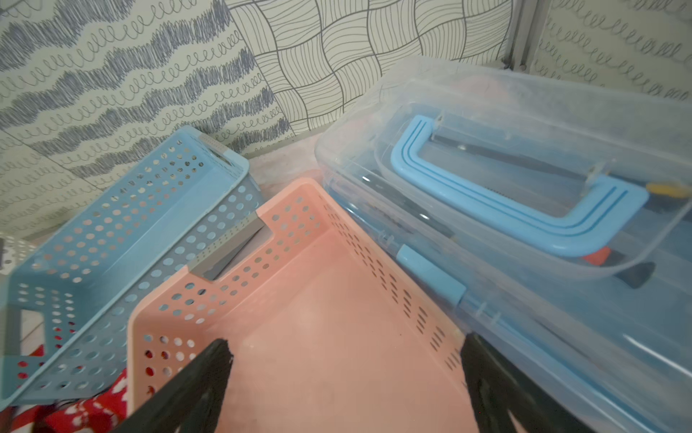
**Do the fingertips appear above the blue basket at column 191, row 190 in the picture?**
no

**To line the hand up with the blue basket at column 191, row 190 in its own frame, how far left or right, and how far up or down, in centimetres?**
left: 27.3 cm, down: 7.3 cm

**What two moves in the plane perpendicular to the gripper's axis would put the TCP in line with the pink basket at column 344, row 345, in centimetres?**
right: 0.1 cm, down: 12.0 cm

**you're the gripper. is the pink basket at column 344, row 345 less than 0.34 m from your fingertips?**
yes

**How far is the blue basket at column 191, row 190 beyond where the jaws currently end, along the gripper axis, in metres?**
0.337 m

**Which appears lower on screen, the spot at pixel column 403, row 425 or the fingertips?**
the spot at pixel column 403, row 425

